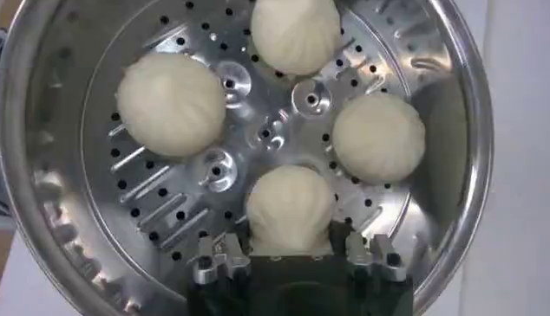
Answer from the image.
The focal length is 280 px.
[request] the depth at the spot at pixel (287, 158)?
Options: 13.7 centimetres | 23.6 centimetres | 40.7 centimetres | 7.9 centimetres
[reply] 23.6 centimetres
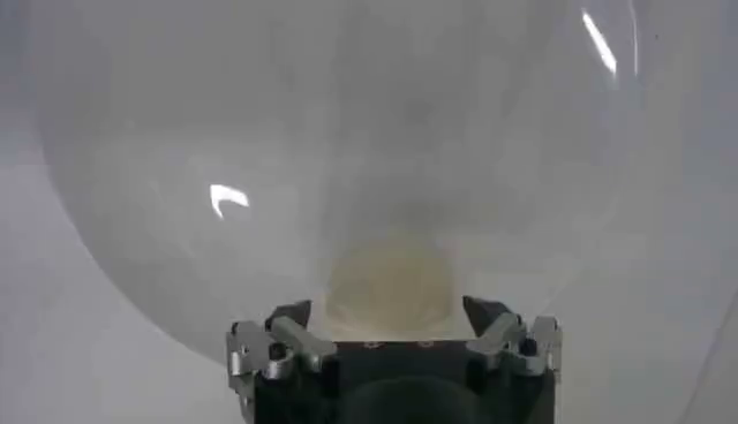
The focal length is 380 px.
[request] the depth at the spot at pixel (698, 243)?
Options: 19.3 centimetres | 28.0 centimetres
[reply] 28.0 centimetres
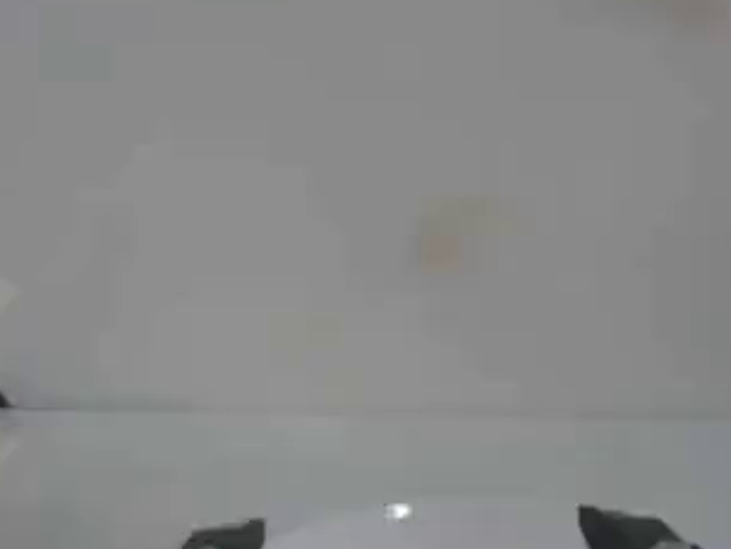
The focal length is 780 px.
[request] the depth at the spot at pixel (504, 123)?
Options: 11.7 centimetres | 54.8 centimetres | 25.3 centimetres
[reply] 54.8 centimetres
